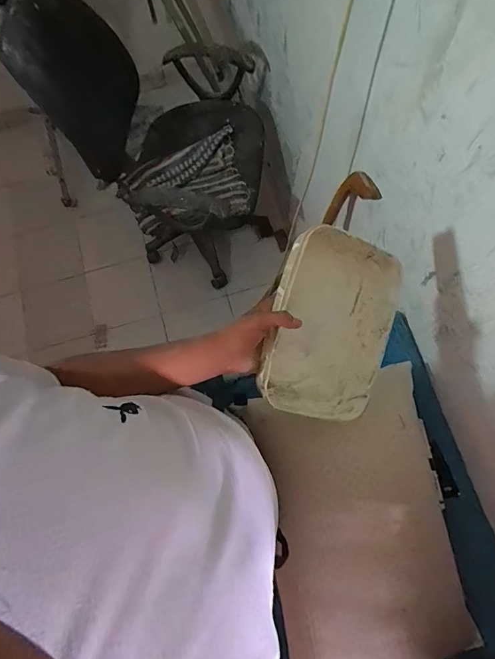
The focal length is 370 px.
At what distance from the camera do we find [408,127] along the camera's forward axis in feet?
2.005

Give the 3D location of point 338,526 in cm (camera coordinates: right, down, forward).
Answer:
(15.1, 32.7, 62.3)

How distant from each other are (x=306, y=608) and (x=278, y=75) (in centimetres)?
142.1

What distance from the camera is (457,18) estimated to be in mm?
451

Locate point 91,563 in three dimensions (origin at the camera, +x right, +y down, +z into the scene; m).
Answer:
(-0.080, 0.120, 0.194)

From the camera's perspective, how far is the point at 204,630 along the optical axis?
0.709ft

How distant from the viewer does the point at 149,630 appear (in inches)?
7.64

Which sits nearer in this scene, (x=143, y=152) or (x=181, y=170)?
(x=181, y=170)

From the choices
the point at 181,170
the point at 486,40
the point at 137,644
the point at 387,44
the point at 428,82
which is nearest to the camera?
the point at 137,644

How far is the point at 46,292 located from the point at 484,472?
180.6 cm

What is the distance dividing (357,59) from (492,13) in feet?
1.710

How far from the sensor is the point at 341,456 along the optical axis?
63.8 centimetres

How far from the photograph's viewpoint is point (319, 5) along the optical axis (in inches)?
36.67

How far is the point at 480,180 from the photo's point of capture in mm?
505

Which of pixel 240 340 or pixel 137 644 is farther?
pixel 240 340

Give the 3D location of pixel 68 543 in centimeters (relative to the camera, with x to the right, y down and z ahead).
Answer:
(-9.1, 10.9, 19.2)

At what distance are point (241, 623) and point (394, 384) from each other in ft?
1.898

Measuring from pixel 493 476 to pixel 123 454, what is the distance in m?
0.694

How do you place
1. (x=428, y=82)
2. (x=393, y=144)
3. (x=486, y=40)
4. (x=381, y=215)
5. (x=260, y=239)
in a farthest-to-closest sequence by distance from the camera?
(x=260, y=239) → (x=381, y=215) → (x=393, y=144) → (x=428, y=82) → (x=486, y=40)

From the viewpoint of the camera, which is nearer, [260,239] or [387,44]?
[387,44]

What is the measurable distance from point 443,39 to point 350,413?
1.729ft

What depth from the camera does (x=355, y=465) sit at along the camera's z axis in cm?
63.2

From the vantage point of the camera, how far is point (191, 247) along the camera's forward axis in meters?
1.711
